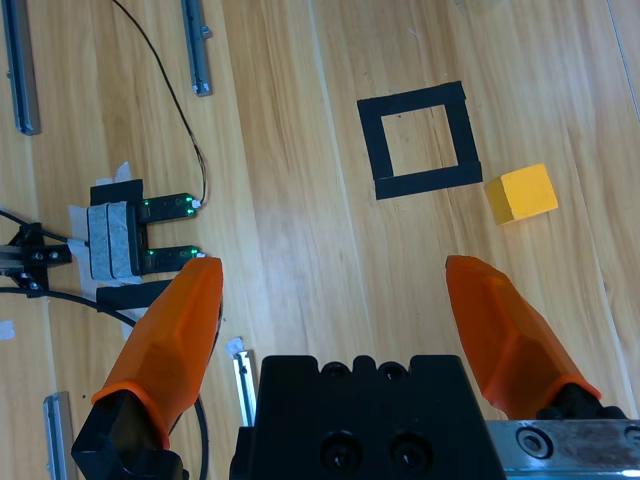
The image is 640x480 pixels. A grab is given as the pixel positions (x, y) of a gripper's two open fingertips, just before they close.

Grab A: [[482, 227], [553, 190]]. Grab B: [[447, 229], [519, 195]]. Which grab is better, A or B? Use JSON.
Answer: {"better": "A", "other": "finger_hits_object"}

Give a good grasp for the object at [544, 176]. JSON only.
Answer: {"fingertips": [[508, 169], [520, 229]]}

